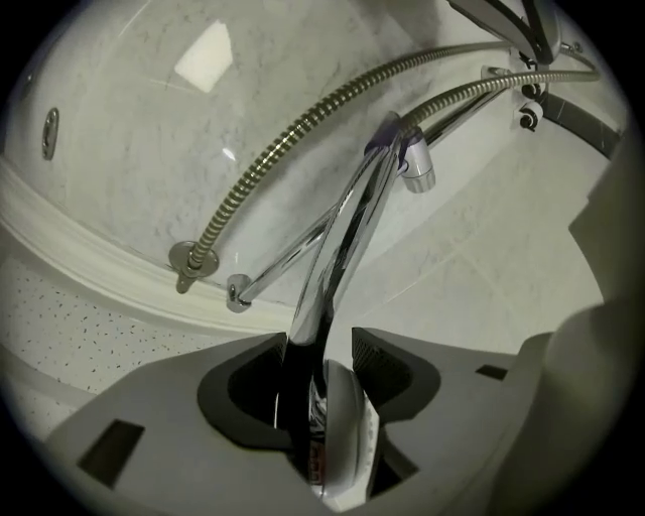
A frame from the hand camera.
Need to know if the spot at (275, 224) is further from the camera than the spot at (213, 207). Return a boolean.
True
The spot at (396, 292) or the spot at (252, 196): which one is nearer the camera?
The spot at (252, 196), by the look of it.
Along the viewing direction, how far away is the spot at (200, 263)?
It's about 14.7 centimetres away.
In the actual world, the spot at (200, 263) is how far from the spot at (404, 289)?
That's roughly 34.9 centimetres.
